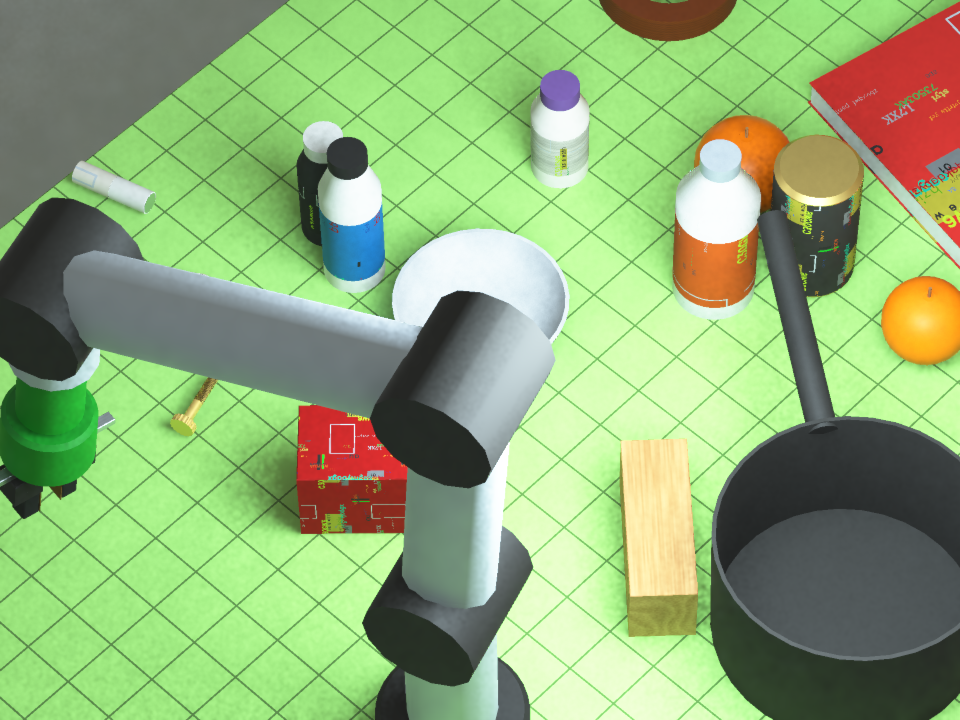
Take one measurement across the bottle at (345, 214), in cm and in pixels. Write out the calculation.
Physical size ≈ 4.6 cm
Edges: (320, 216), (382, 213)
Apparent size = √((382 - 320)² + (216 - 213)²) = 62 px
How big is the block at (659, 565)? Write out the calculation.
Physical size ≈ 14.2 cm
Edges: (652, 440), (664, 635)
Apparent size = √((664 - 652)² + (635 - 440)²) = 195 px
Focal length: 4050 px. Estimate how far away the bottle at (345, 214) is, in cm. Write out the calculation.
Distance = focal length × physical size / apparent size = 4050 × 4.6 / 62 = 300.5 cm
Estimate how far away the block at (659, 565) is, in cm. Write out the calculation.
Distance = focal length × physical size / apparent size = 4050 × 14.2 / 195 = 294.9 cm
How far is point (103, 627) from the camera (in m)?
2.897
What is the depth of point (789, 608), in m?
2.894
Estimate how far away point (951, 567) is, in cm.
291.2
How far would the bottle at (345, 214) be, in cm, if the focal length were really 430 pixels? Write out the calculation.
Distance = focal length × physical size / apparent size = 430 × 4.6 / 62 = 31.9 cm
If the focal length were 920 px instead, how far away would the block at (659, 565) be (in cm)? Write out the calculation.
Distance = focal length × physical size / apparent size = 920 × 14.2 / 195 = 67.0 cm
